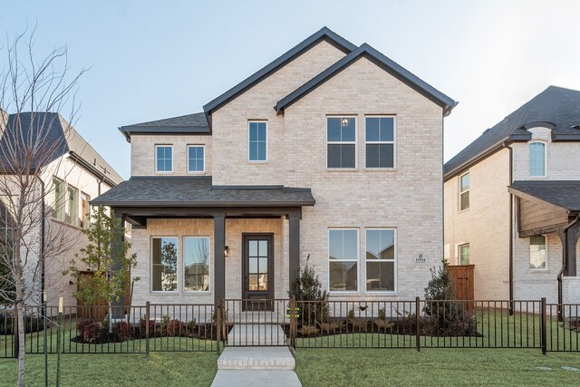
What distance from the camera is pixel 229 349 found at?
10.2m

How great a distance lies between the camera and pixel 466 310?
517 inches

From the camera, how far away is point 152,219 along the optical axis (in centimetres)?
1578

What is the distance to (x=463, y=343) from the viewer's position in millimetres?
10461

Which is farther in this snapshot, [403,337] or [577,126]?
[577,126]

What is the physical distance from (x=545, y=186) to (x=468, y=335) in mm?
7813

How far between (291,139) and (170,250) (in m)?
5.27

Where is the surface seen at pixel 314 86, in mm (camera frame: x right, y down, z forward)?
(691, -3076, 14477)

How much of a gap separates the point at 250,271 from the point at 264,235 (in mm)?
1212

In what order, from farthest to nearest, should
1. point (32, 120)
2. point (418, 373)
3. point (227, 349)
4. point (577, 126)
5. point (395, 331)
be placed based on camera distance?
point (577, 126) → point (395, 331) → point (227, 349) → point (418, 373) → point (32, 120)

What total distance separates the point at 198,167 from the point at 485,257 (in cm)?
1154

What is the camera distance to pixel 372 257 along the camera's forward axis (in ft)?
47.0

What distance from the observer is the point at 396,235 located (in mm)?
14352

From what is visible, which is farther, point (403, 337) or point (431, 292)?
point (431, 292)

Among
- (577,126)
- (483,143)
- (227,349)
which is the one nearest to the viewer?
(227,349)

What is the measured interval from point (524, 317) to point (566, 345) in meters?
5.51

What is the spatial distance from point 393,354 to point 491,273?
10.3 metres

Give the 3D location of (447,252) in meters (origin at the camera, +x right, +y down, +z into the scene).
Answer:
(7.72, 2.89, 24.72)

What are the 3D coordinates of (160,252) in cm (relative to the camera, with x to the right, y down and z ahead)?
(-408, 186, 1588)

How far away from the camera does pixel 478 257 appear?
795 inches

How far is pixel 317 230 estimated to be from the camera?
14289 millimetres

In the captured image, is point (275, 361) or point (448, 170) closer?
point (275, 361)

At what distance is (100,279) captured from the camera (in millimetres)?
11836
